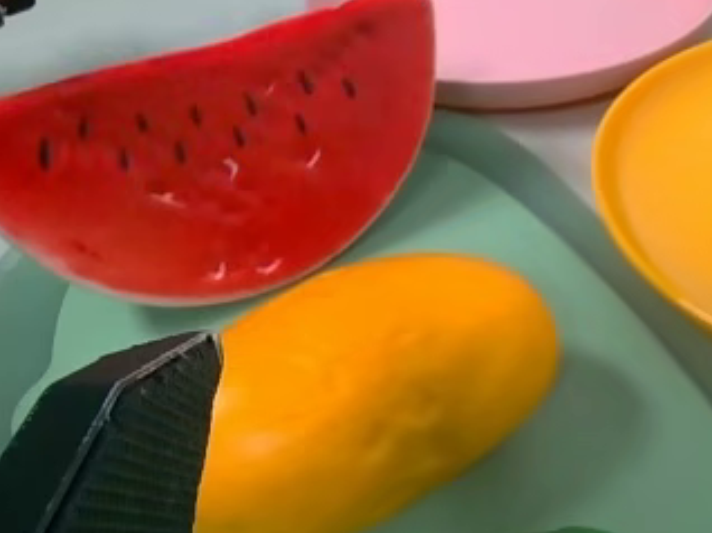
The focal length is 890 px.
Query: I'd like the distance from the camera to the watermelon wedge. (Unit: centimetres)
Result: Approx. 25.5 centimeters.
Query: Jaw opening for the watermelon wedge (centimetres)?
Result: Approx. 7.3 centimeters.
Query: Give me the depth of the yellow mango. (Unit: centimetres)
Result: Approx. 19.0 centimeters.
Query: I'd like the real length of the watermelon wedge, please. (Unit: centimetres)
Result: Approx. 13.2 centimeters.
